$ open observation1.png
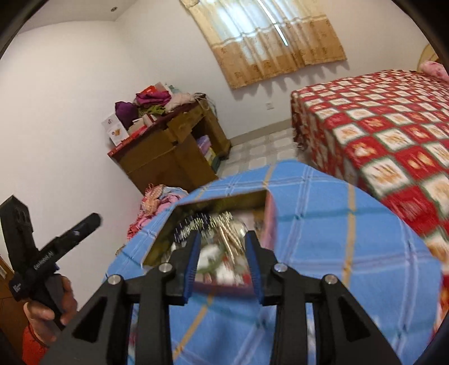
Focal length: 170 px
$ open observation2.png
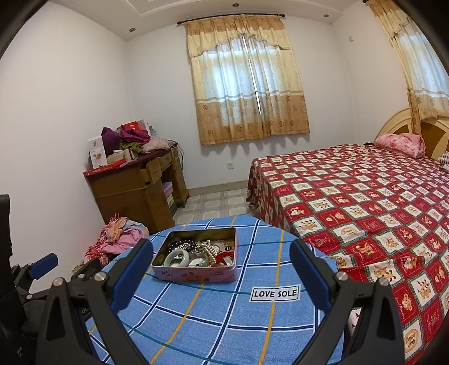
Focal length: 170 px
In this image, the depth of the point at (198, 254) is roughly 415 mm.
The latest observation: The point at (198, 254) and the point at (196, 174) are 2083 mm apart.
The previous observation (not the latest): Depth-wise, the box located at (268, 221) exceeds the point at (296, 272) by 130 mm.
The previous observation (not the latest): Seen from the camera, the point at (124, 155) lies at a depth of 1237 mm.
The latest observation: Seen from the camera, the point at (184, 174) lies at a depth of 2437 mm.
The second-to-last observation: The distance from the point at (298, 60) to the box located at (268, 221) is 2033 mm.
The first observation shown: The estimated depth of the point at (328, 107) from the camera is 514 mm.
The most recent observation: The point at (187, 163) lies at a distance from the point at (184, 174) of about 167 mm.
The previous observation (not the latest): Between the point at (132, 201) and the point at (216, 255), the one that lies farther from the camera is the point at (132, 201).
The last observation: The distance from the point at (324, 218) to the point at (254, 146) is 1937 mm.
